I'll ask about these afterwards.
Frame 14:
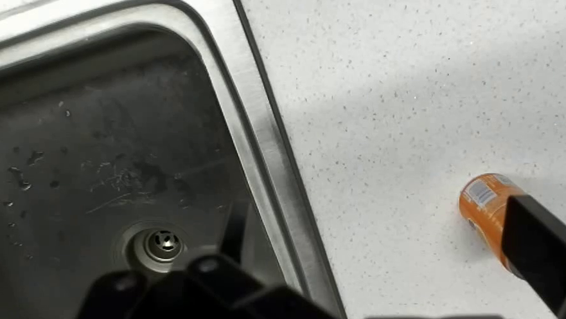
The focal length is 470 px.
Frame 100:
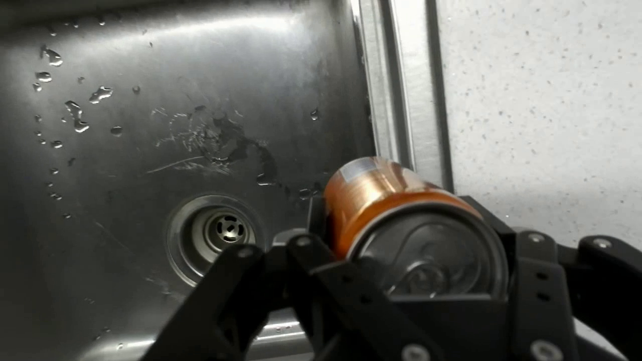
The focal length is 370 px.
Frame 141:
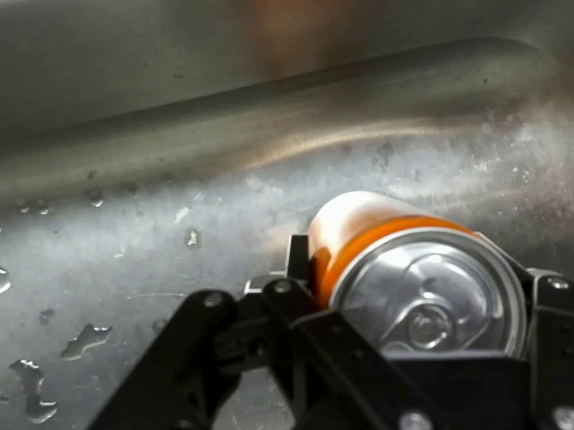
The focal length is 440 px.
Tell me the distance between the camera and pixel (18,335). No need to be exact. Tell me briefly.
Pixel (18,335) has a depth from the camera of 21cm.

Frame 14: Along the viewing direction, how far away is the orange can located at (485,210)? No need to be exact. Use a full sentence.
From the lens, the orange can located at (485,210) is about 42cm away.

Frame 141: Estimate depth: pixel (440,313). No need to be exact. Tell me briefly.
The photo places pixel (440,313) at a depth of 12cm.

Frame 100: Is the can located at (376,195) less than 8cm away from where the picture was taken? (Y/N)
N.

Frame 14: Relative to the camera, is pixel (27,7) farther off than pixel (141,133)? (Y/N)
N.

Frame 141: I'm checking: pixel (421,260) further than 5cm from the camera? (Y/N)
Y.

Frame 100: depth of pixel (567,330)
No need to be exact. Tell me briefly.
Pixel (567,330) lies at roughly 8cm from the camera.

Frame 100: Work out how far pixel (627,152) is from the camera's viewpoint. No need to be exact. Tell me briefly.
The range from the camera to pixel (627,152) is 26cm.

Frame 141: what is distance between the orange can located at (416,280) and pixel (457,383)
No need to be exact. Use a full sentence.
The vector from the orange can located at (416,280) to pixel (457,383) has a length of 3cm.

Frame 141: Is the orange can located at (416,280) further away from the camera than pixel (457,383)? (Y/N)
Y.

